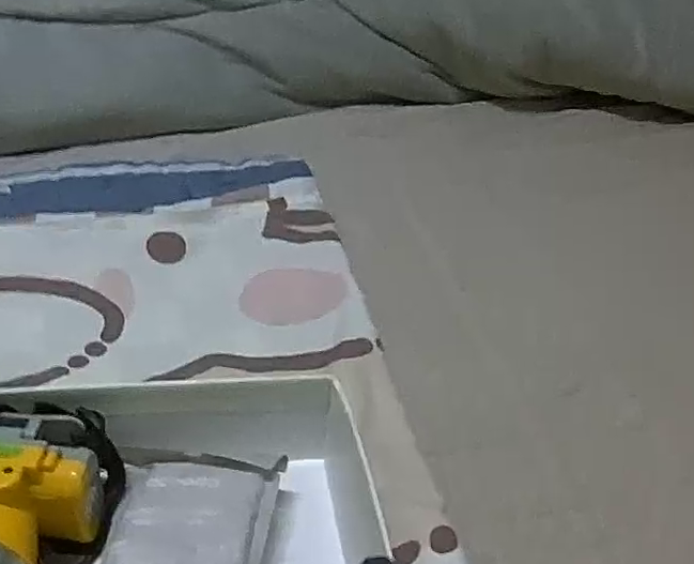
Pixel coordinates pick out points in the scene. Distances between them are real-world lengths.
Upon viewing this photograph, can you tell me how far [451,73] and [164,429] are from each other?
0.52 m

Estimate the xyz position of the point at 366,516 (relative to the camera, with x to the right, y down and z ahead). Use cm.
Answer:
(0.9, 9.2, 30.7)

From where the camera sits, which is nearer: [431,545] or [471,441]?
[431,545]

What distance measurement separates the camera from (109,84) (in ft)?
2.10

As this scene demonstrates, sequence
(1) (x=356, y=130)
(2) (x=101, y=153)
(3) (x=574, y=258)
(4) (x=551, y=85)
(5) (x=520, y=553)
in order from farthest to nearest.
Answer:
(4) (x=551, y=85) → (1) (x=356, y=130) → (2) (x=101, y=153) → (3) (x=574, y=258) → (5) (x=520, y=553)

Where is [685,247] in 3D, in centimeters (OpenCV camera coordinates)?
(27.4, -3.3, 59.8)

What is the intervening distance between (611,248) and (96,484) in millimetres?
428

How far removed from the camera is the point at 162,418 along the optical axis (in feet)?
1.14

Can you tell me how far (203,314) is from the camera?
460 mm

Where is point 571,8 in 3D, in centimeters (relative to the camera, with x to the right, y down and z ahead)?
(23.3, -27.3, 74.6)

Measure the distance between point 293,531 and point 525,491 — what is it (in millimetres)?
125

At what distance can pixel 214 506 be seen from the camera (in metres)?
0.31

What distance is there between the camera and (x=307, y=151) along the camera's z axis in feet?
2.15

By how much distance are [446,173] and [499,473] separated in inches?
12.39

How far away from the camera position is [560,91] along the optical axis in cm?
79.2

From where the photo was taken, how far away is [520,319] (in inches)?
19.82

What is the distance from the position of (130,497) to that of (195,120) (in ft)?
1.39

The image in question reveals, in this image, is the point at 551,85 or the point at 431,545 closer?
the point at 431,545

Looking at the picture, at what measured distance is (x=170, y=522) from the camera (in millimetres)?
307

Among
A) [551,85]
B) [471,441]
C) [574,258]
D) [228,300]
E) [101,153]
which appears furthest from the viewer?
[551,85]

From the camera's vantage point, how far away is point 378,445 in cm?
36.3

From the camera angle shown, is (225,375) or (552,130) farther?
(552,130)

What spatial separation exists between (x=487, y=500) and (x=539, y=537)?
0.109ft
